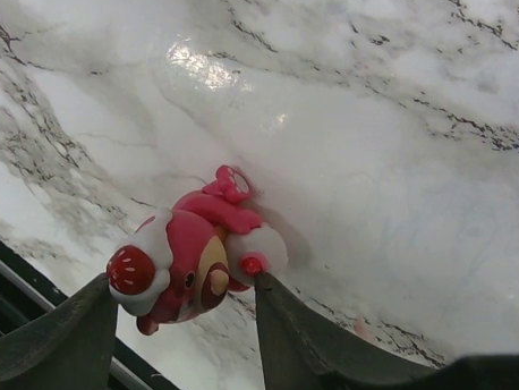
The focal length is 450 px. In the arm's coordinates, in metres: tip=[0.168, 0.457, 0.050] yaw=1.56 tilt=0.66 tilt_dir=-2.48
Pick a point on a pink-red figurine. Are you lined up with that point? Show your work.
Pink-red figurine: pixel (202, 249)
Where the gripper would land if lowered vertically: (185, 283)
Offset right in the image ≈ 0.011 m
Offset up in the image ≈ 0.017 m
Image right, in the arm's axes = (cos(yaw), sin(yaw)) = (cos(1.56), sin(1.56)) = (0.011, 1.000)
Image up, in the arm's axes = (-sin(yaw), cos(yaw)) = (-1.000, 0.011)
Move = offset right * image right + offset up * image up = 0.011 * (0.011, 1.000) + 0.017 * (-1.000, 0.011) = (-0.017, 0.011) m
New position = tip + move = (0.168, 0.457) + (-0.017, 0.011) = (0.151, 0.468) m
Distance to move = sqrt((-0.017)^2 + 0.011^2) = 0.02025 m
Lined up (within 0.02 m)? 0.02025 >= 0.02, so no
